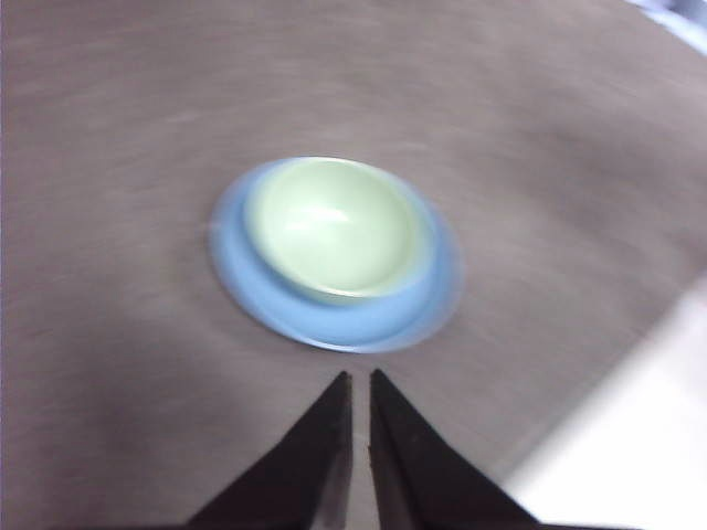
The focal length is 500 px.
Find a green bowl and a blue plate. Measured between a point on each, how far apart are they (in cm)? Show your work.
Green bowl: pixel (335, 223), depth ≈ 45.9 cm
Blue plate: pixel (389, 322), depth ≈ 41.0 cm
Difference across the image ≈ 9.8 cm
Depth difference = 45.9 - 41.0 = 4.9 cm
Total distance = √(difference across the image² + depth difference²) = √(9.8² + 4.9²) = 11.0 cm
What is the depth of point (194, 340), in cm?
37.0
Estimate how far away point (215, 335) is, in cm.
37.6
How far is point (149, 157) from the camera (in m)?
0.46
